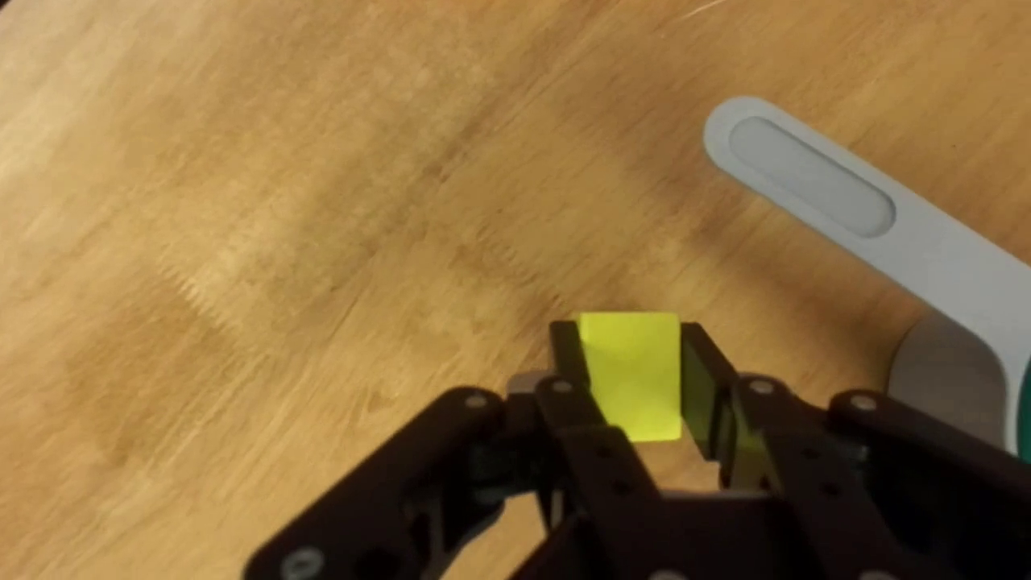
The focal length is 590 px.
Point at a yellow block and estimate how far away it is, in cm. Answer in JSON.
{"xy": [631, 399], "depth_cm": 15.6}
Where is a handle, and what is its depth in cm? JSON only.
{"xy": [813, 180], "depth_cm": 13.4}
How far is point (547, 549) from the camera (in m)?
0.086
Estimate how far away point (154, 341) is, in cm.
19.3
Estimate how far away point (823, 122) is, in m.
0.191
